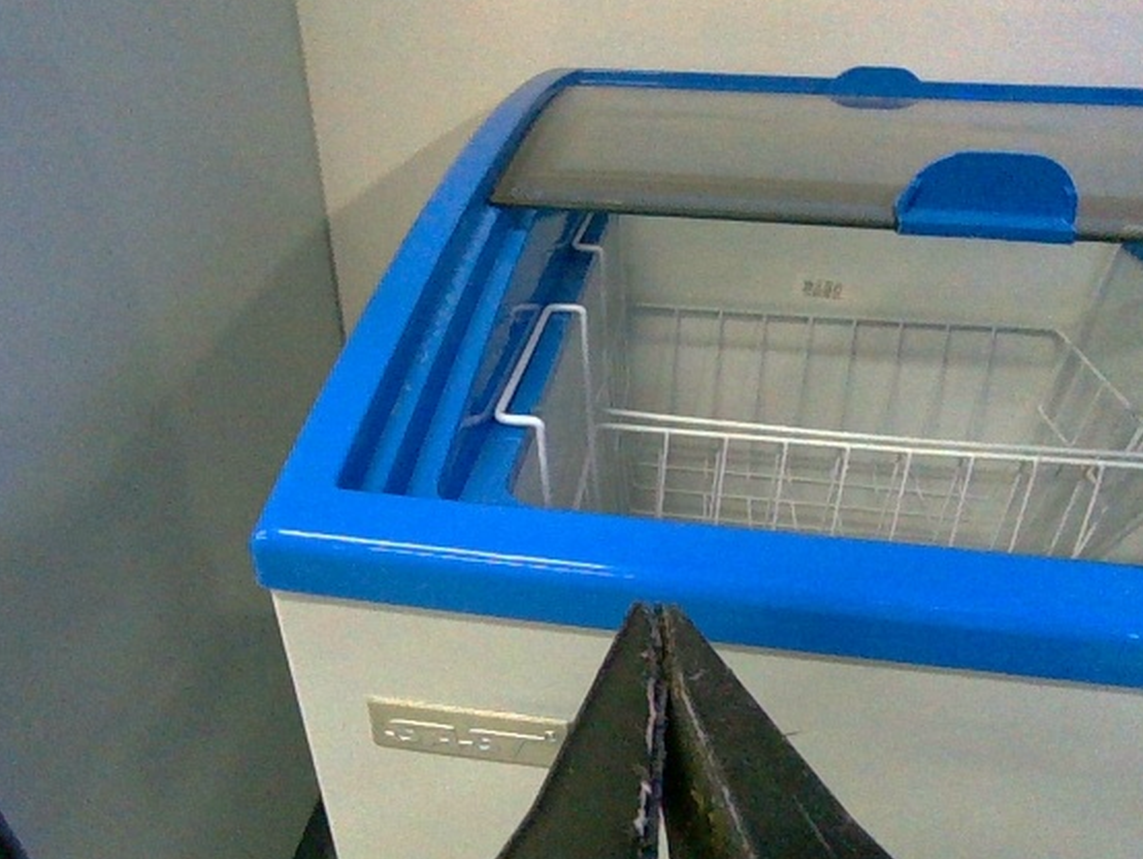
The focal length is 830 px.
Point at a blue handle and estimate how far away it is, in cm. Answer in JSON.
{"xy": [987, 195], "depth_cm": 37.6}
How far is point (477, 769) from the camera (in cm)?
28.9
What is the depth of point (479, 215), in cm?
40.1
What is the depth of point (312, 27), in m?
0.71
